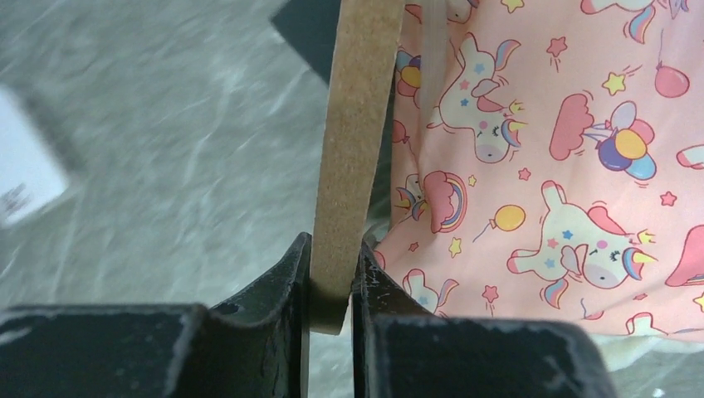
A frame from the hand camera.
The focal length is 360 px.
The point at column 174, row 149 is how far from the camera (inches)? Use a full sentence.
The distance from the camera to the point at column 174, row 149 is 12.9 inches.
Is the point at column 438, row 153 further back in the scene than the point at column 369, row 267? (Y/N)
Y
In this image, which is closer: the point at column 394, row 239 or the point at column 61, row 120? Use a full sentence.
Between the point at column 394, row 239 and the point at column 61, row 120, the lens is nearest to the point at column 394, row 239.
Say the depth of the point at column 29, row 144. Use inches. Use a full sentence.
The picture puts the point at column 29, row 144 at a depth of 12.0 inches.
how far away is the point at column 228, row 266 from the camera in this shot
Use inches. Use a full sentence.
The range from the camera to the point at column 228, row 266 is 13.4 inches.
